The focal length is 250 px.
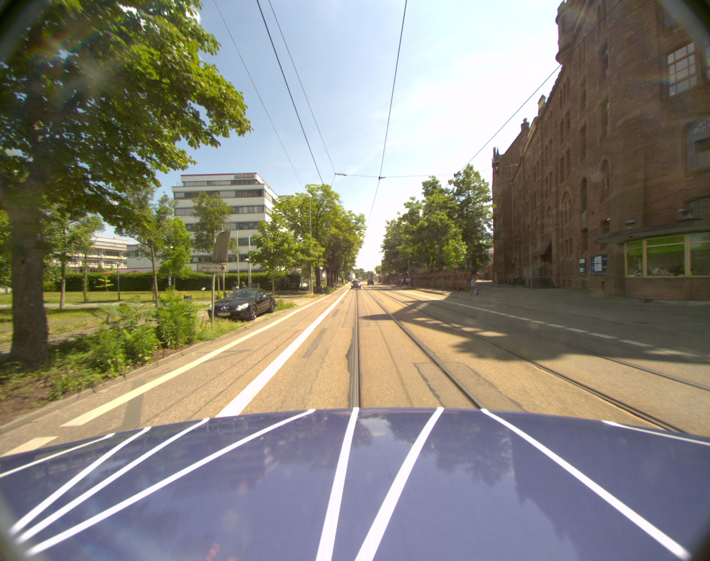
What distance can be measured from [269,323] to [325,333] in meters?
4.08

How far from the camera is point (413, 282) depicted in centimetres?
4887

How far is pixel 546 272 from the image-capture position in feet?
93.8

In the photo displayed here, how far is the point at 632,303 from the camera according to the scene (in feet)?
37.6

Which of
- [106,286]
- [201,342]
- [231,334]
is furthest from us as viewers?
[106,286]

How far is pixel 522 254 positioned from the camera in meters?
38.9

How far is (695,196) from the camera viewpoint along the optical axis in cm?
1158

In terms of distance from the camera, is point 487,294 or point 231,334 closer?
point 231,334

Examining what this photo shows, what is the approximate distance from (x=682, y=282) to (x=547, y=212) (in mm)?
21356

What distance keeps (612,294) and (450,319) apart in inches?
453

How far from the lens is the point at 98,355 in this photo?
4103mm

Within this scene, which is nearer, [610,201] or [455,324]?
[455,324]

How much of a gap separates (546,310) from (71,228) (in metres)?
17.0

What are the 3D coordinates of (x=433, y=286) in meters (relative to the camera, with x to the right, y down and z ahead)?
(11.16, 0.45, 35.99)

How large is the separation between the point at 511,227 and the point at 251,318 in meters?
52.0

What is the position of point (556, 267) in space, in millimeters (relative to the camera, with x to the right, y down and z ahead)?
(19649, -1541, 24526)

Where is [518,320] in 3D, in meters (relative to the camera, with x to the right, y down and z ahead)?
(6.31, 1.43, 9.71)

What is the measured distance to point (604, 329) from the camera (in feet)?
25.0

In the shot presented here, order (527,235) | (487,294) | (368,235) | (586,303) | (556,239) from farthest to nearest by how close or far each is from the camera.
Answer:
(527,235), (368,235), (556,239), (487,294), (586,303)

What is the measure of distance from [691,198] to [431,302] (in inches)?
518

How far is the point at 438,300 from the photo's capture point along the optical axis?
18.9 metres

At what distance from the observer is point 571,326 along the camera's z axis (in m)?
8.16

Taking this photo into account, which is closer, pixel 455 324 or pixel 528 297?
pixel 455 324
